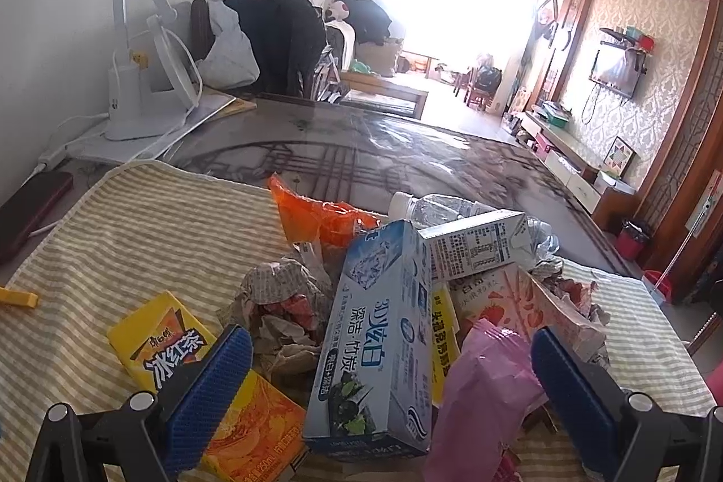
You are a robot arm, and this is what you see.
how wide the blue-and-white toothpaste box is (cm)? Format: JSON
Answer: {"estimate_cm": 5.1}
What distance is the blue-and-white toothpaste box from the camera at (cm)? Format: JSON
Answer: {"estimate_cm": 14.5}
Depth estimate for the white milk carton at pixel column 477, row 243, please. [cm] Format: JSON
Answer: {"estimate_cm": 26.6}
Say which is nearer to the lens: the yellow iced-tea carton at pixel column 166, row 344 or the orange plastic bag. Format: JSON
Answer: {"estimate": "yellow iced-tea carton"}
